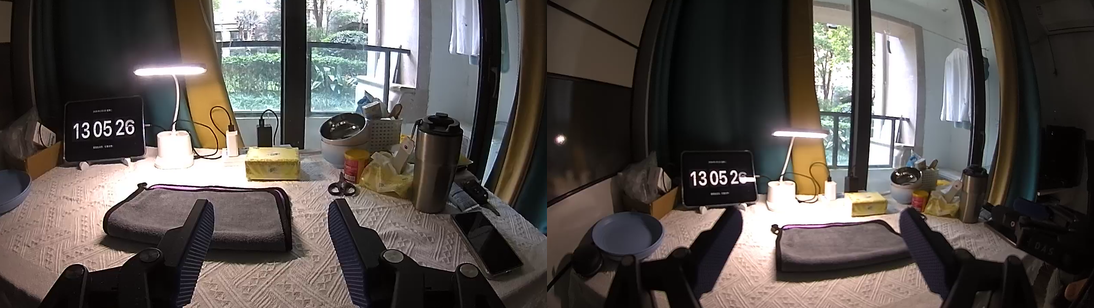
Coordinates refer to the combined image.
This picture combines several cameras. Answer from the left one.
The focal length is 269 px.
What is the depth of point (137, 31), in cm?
64.2
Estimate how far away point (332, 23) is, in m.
2.381
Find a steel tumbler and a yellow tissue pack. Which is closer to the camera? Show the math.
Steel tumbler: at (436, 162), depth ~ 39.2 cm
Yellow tissue pack: at (272, 164), depth ~ 58.4 cm
Comparison: 39.2 < 58.4
Closer: steel tumbler
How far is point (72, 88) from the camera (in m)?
0.664
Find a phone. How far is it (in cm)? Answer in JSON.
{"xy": [486, 243], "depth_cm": 29.2}
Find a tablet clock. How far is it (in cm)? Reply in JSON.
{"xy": [104, 129], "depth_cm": 65.1}
